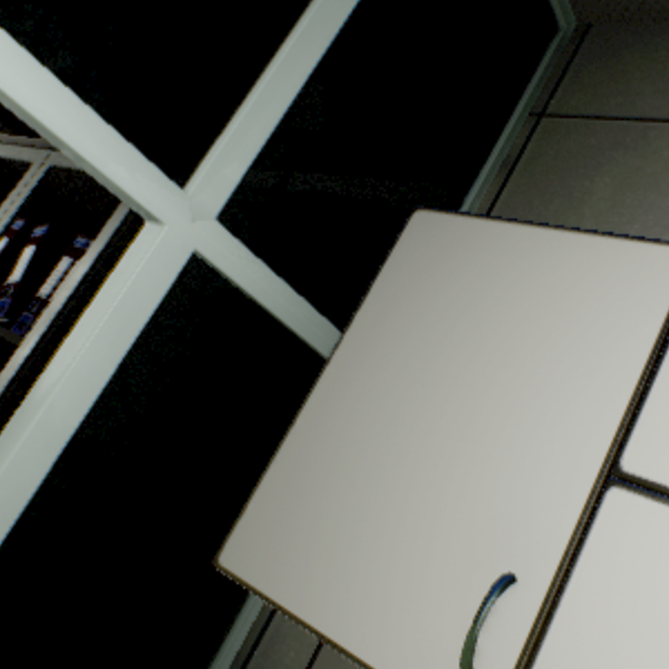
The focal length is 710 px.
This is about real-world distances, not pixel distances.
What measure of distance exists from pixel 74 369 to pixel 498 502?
29.1 inches

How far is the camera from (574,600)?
35.8 inches

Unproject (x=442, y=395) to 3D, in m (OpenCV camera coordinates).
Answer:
(0.19, 0.11, 1.20)

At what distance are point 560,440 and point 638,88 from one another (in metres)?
1.26

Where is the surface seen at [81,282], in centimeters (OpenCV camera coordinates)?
(-54, -11, 166)

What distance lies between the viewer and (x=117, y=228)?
1.69 meters

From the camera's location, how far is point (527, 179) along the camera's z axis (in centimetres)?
191

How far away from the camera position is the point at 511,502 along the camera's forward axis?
3.38ft

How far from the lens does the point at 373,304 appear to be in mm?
1396

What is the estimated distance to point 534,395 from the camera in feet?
3.59

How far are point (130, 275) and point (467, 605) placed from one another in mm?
794

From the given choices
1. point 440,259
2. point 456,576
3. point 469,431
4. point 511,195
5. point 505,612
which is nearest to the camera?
point 505,612

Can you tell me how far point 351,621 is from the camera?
42.8 inches

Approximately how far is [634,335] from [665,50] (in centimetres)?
121

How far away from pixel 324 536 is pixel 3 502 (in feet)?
1.71

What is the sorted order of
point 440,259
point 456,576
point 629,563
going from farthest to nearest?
point 440,259 > point 456,576 > point 629,563

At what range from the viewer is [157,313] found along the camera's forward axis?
139cm

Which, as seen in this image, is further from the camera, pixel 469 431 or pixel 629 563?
pixel 469 431

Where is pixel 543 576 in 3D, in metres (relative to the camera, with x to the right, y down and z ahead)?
(0.29, 0.34, 0.95)

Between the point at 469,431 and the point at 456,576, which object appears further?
the point at 469,431

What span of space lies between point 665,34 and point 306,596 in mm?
1746

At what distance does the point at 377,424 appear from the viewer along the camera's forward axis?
1.24m

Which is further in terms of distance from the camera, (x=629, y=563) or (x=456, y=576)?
(x=456, y=576)
